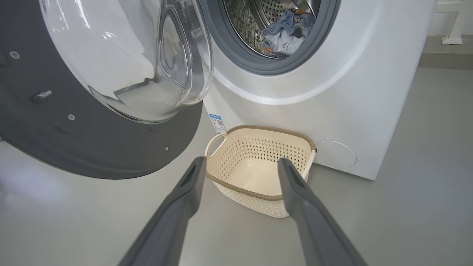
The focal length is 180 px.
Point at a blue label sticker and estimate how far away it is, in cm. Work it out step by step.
Pixel: (218, 123)
Opposite edges: (214, 114), (222, 133)
Span in the image = √((222 − 214)² + (133 − 114)²) = 21 px
Real span ≈ 8.7 cm
Distance from the camera = focal length × real span / span in the image = 180 × 8.7 / 21 = 74.6 cm
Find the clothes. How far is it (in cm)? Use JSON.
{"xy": [286, 33], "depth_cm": 47.5}
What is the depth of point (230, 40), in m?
0.489
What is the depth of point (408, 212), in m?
0.401
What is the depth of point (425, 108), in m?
0.637
